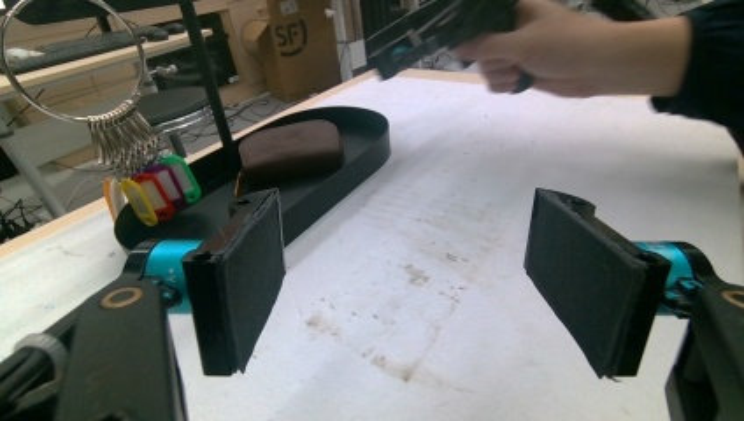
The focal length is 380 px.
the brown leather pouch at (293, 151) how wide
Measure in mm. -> 101
